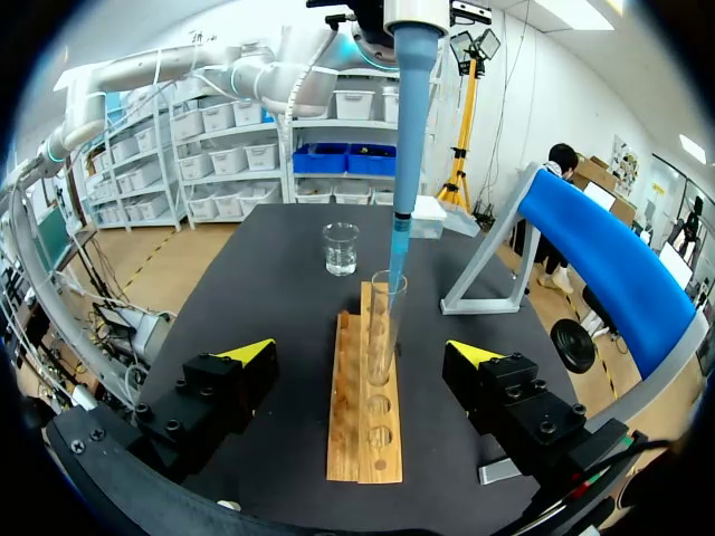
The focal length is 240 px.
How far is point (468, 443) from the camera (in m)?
0.200
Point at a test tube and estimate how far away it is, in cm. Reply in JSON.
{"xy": [385, 300], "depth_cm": 13.0}
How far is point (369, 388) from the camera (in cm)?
19.3
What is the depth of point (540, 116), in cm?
171.3
